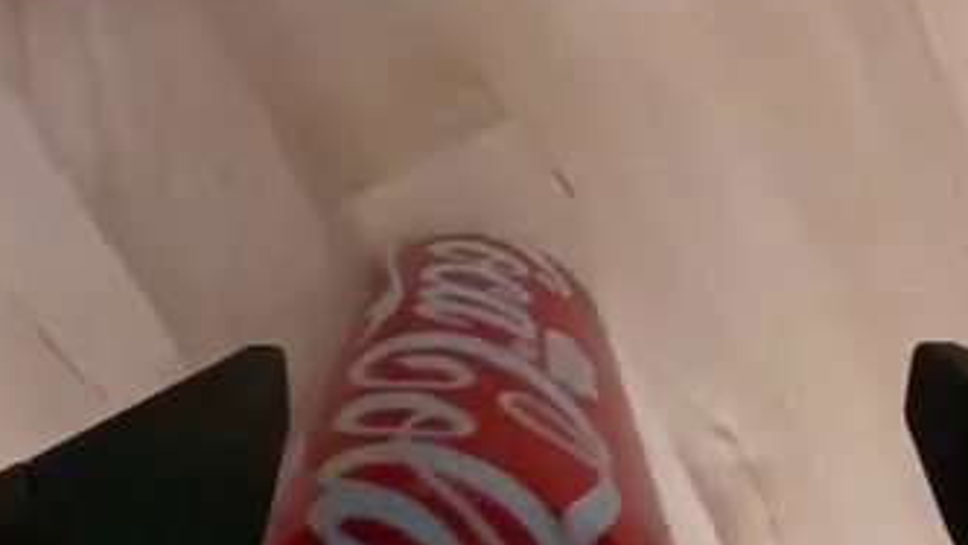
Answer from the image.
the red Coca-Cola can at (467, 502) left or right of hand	Left.
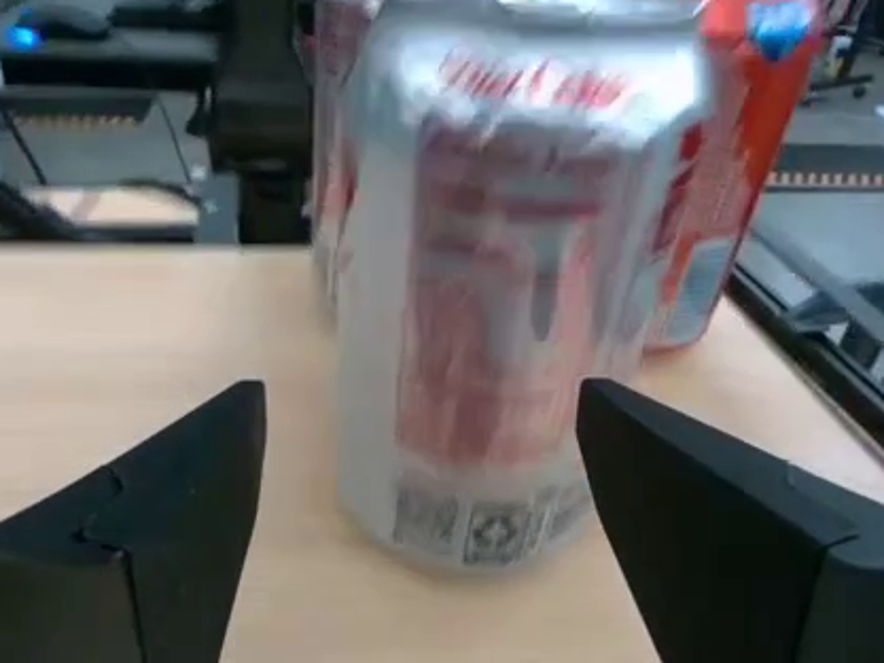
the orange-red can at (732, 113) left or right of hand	Right.
